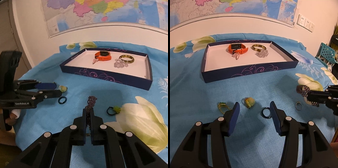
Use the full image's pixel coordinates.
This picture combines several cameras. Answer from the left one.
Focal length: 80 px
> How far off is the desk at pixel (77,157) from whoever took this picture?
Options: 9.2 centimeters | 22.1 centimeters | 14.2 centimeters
9.2 centimeters
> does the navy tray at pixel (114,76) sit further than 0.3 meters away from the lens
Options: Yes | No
No
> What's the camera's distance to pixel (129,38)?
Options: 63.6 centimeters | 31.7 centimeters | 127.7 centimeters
31.7 centimeters
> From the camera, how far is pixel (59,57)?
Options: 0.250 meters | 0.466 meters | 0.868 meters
0.466 meters
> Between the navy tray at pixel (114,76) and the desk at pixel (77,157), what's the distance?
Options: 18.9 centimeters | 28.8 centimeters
18.9 centimeters
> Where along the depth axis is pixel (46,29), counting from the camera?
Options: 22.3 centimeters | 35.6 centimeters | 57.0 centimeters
57.0 centimeters
